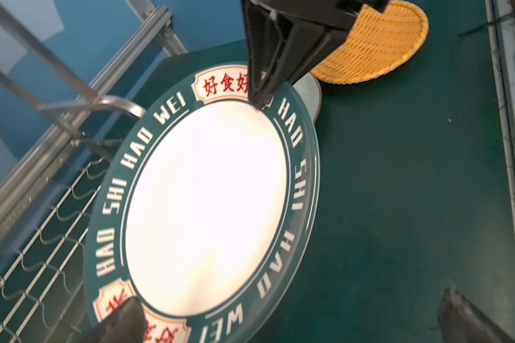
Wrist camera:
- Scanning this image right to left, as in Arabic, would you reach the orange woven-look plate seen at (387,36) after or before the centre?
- Before.
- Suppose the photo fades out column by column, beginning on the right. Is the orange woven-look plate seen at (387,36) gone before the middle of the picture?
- Yes.
